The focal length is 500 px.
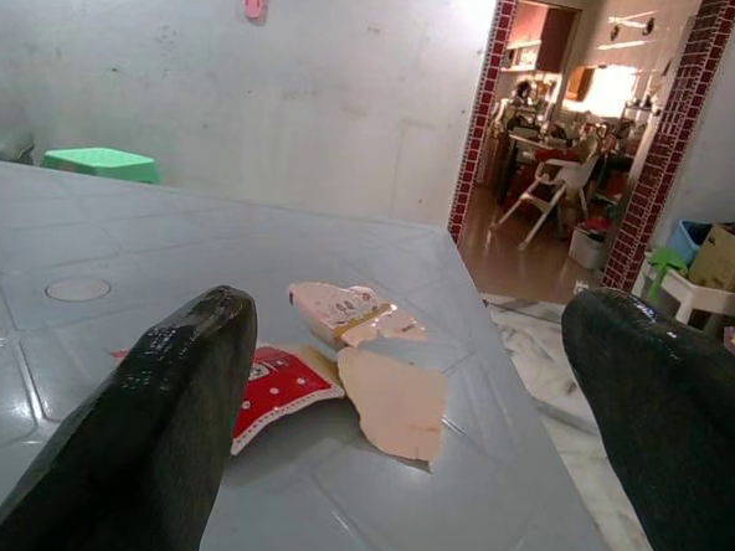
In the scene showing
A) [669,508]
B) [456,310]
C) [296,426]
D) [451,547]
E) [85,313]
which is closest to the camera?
[669,508]

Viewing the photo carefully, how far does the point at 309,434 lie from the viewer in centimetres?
30.0

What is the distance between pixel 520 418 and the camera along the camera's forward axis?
13.88 inches

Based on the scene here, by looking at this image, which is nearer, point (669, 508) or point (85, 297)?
point (669, 508)

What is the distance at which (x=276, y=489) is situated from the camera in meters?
0.26

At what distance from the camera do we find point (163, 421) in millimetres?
62

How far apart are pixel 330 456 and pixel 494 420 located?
0.12 meters

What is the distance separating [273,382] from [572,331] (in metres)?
0.23

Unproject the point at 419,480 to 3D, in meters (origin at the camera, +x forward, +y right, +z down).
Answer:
(0.279, 0.028, 0.113)

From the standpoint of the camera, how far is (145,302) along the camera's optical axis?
42.8 centimetres

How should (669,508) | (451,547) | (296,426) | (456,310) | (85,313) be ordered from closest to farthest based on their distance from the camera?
(669,508) → (451,547) → (296,426) → (85,313) → (456,310)

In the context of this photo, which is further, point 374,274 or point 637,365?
point 374,274

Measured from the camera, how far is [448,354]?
0.42m

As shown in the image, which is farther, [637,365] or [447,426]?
[447,426]

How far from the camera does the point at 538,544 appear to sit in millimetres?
251

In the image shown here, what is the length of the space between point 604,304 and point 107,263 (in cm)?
49.5

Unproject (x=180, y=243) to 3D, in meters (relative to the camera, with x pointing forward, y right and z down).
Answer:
(0.576, -0.213, -0.036)

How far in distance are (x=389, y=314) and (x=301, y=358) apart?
0.254ft

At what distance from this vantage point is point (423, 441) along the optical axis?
0.998 ft

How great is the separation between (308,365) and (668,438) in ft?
0.93

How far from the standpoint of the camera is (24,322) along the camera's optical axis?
14.51 inches

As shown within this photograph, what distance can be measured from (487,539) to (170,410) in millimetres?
233

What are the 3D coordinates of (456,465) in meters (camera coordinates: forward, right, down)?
(0.296, 0.052, 0.112)
